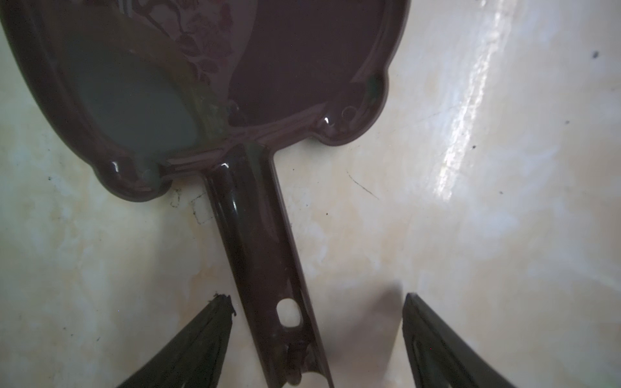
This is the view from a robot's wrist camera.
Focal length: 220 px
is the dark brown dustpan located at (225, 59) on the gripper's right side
nope
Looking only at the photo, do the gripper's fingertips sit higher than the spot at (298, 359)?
Yep.
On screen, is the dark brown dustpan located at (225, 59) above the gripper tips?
Yep.
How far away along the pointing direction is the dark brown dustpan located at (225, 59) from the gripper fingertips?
The dark brown dustpan located at (225, 59): 4.6 cm.
